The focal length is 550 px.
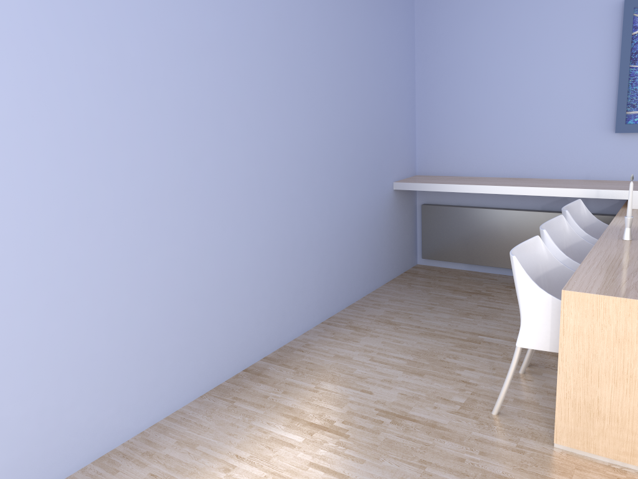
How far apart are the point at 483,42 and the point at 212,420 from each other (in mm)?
3527

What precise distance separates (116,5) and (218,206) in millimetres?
1072

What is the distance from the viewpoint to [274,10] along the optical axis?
321 cm

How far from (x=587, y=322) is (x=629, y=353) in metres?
0.18

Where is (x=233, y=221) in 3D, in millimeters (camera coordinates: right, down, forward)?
(-475, -103, 3087)

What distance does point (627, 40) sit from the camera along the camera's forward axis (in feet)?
12.6

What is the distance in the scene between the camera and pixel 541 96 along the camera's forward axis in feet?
14.0

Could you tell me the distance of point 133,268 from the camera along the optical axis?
256 centimetres

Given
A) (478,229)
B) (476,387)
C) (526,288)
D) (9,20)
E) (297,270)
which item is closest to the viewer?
(9,20)

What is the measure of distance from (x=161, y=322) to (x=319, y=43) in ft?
6.75

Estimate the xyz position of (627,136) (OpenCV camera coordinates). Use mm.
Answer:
(2240, -750, 4017)

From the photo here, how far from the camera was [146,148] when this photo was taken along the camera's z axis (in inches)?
101

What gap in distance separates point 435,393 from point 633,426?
95cm

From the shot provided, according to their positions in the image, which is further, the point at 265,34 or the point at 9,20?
the point at 265,34

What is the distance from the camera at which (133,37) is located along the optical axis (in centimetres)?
245

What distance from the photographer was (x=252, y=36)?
10.1ft

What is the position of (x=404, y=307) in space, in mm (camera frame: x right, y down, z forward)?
(635, 509, 4123)

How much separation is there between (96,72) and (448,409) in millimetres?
2243

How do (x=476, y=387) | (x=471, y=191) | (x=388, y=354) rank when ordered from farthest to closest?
(x=471, y=191)
(x=388, y=354)
(x=476, y=387)

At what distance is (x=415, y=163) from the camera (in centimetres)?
499

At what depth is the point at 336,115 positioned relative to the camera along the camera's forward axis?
385 cm

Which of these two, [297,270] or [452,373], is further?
[297,270]

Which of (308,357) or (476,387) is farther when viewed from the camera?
(308,357)
